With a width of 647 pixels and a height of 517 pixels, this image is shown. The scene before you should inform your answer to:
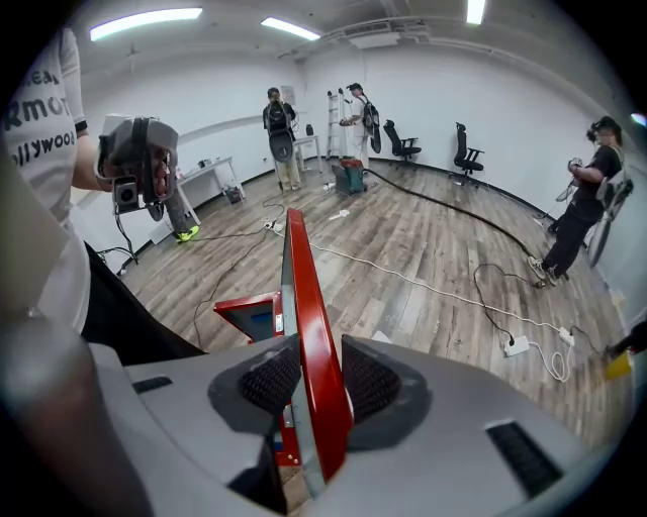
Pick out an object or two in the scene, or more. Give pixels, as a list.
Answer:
- red lid (301, 292)

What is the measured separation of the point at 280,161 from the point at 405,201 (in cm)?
192.5

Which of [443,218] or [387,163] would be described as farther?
[387,163]

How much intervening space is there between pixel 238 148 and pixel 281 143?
1571 millimetres

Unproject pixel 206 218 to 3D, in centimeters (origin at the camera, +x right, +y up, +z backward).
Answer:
(-191.8, 72.3, -214.4)

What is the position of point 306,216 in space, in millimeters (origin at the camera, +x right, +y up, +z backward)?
(-172, 504, -1650)

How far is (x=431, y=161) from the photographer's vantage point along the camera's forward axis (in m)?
2.686

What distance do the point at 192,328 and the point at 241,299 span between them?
94.9 centimetres

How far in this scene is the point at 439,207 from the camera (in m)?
1.566

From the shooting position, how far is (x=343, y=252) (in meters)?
1.180

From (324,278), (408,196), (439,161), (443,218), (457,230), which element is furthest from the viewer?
(439,161)

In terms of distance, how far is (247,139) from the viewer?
2.719 metres

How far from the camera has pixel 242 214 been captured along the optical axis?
1.968m

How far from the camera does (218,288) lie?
106.5cm

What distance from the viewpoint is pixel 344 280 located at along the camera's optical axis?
995 mm

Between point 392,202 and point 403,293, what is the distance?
1.301 m

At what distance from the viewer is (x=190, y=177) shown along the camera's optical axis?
1.637 meters

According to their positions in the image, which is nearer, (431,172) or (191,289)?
(191,289)
